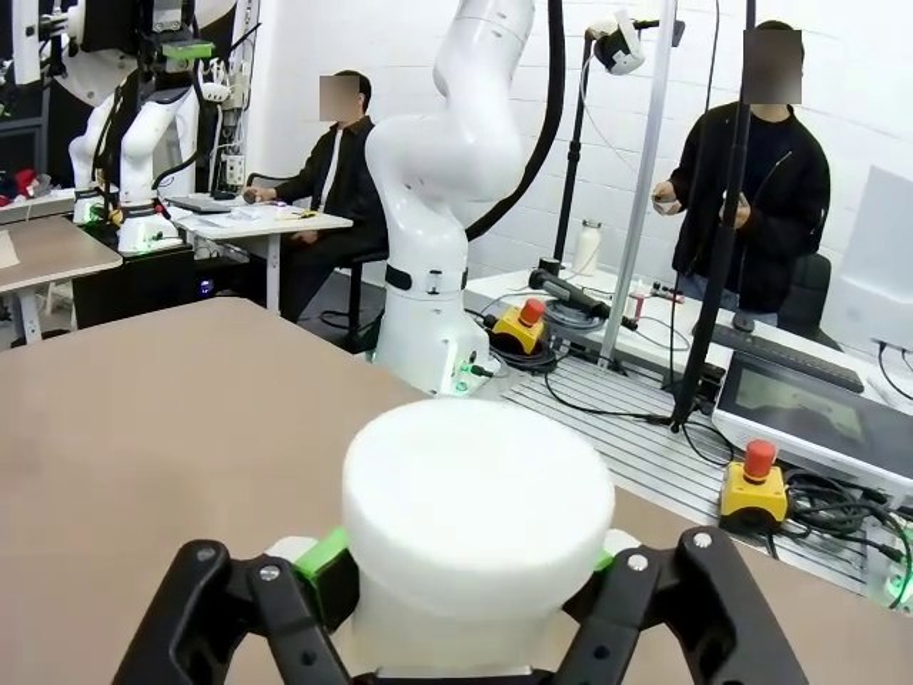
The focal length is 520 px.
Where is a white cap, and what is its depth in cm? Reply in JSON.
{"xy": [480, 503], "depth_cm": 9.4}
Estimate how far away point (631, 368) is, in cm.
93.2
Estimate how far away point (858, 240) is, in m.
0.780
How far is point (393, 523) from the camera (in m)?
0.088
